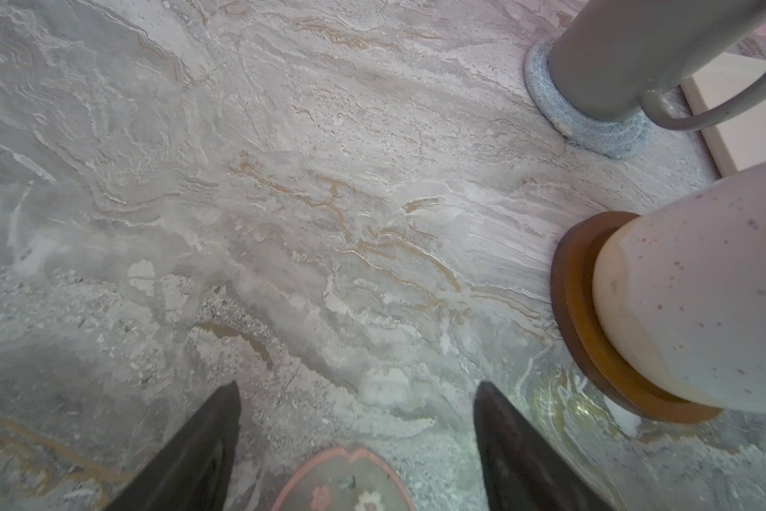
Input: Operator question: is the light-blue coaster at pixel 612,139 on the right of the gripper? Answer yes or no.
Output: yes
Input: Operator question: is the brown disc at pixel 580,308 on the right of the gripper? Answer yes or no.
Output: yes
Input: Tool tip moves 70 mm along its heading. Still short of the light-blue coaster at pixel 612,139 afterwards? Answer yes or no.
Output: yes
